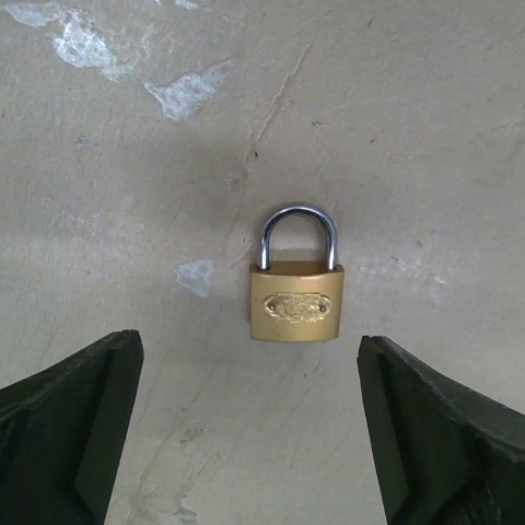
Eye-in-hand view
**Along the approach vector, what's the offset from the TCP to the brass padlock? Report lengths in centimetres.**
3.5 cm

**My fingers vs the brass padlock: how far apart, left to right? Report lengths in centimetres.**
1.7 cm to the right

